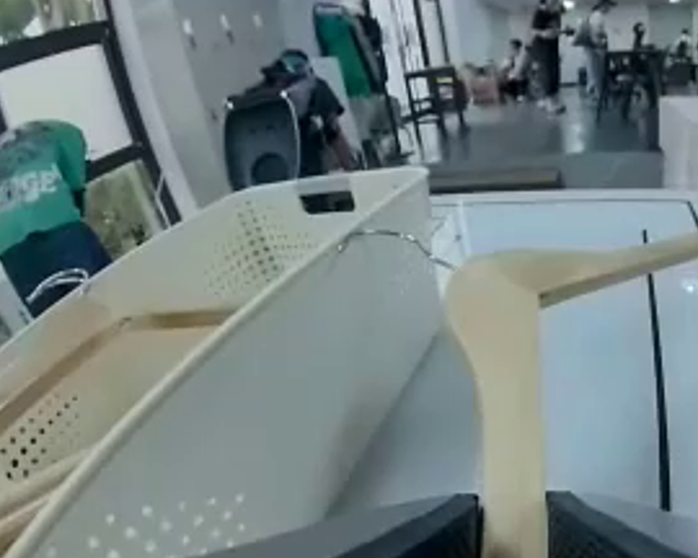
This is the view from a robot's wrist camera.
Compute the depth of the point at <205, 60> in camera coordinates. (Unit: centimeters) 233.2
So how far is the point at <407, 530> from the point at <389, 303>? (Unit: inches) 8.0
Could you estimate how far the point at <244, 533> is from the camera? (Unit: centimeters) 17.8
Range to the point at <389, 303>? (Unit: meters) 0.279
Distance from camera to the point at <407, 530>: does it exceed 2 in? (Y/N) Y
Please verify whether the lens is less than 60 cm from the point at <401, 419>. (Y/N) Y
